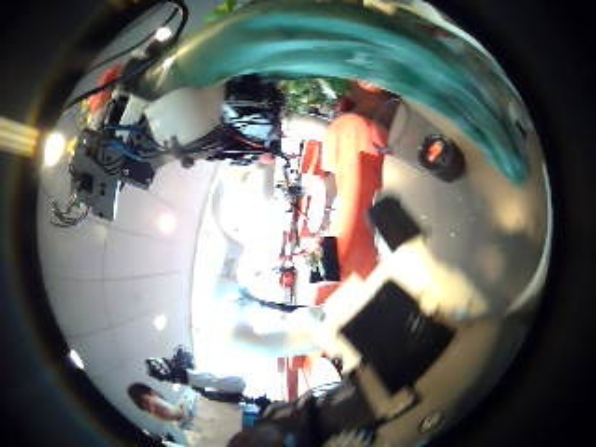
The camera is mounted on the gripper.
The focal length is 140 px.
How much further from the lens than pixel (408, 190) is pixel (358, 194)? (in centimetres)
My estimate is 54.7 cm.
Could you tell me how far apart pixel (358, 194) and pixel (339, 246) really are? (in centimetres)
About 44.1 cm, straight-line.
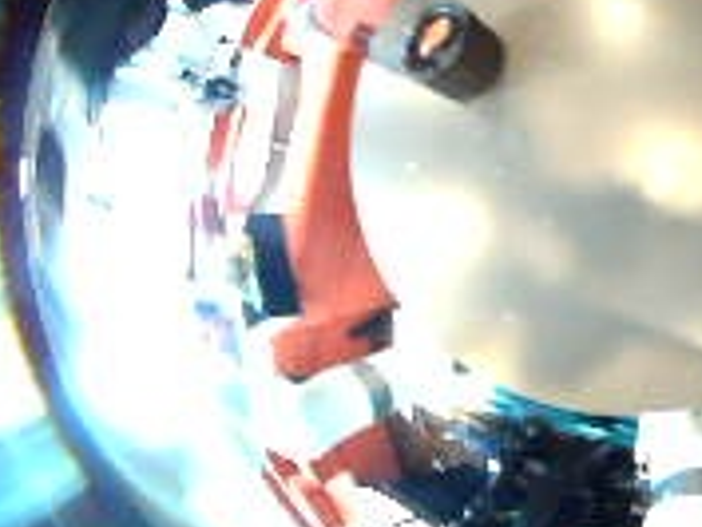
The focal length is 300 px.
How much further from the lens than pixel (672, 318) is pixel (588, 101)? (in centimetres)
My estimate is 3.7 cm.
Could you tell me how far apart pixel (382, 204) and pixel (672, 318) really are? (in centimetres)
About 45.3 cm, straight-line.
